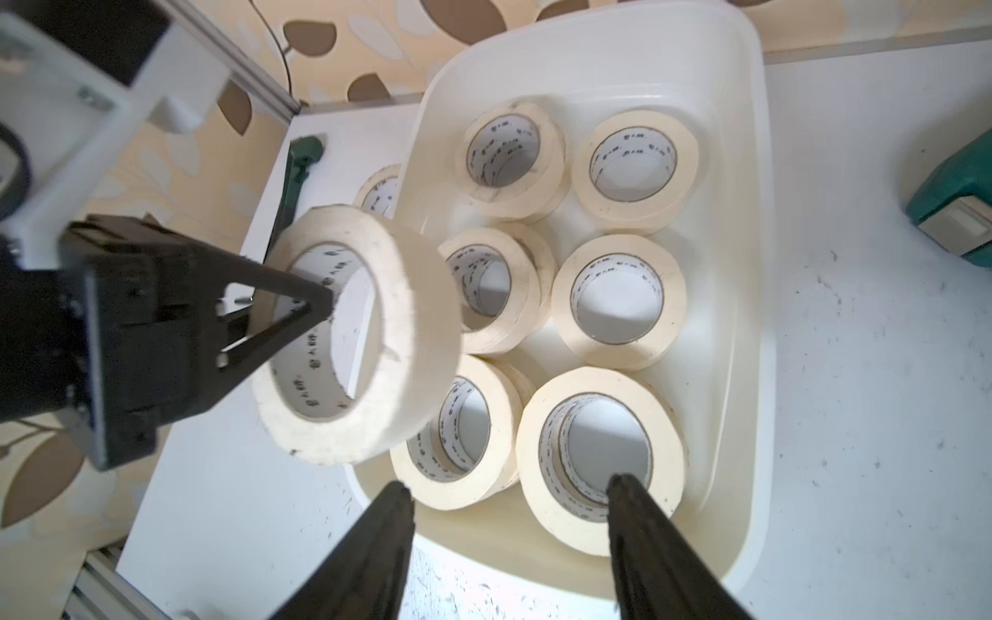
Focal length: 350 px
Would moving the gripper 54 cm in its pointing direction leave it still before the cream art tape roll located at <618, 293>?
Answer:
no
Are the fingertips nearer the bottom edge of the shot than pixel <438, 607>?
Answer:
no
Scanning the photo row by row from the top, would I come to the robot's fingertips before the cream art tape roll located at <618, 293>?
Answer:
no
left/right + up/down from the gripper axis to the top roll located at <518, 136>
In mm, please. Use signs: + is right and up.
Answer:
16, 71
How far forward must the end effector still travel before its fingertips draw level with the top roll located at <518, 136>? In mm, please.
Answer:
360
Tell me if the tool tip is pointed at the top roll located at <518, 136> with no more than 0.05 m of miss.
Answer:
no
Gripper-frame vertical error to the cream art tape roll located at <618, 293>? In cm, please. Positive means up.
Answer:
-5.8
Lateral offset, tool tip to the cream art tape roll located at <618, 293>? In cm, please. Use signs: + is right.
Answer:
11.5
